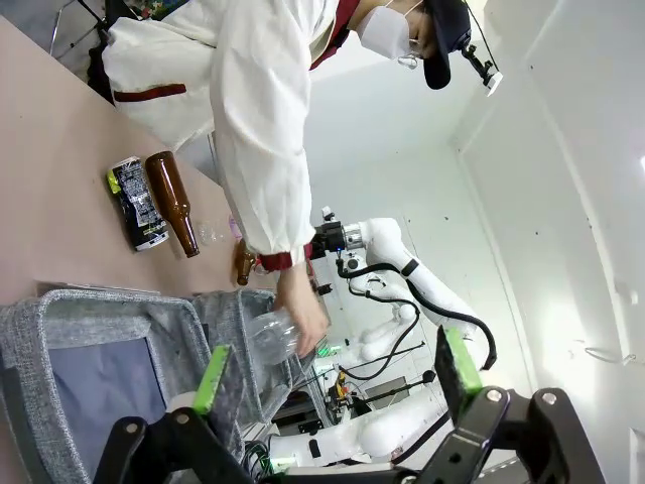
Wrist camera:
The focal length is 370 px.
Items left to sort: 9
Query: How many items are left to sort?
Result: 9 items are left.
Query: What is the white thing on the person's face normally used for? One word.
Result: Protection
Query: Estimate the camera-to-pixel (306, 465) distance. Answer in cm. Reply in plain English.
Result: Close to 93.2 cm.
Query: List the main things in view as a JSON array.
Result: ["person", "cap", "face mask", "can", "brown bottles", "clear plastic bottle", "grey fabric bins", "table", "robot arms", "gripper jaws"]
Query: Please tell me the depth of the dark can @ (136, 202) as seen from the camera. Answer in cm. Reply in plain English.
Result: The camera is 46.6 cm from the dark can @ (136, 202).
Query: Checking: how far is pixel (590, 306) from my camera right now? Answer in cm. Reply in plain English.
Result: 238.9 cm or so.
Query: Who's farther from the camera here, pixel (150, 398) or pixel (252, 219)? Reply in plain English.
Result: Pixel (252, 219) is deeper.
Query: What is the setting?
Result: It is a white-walled room with robot arms and a table.
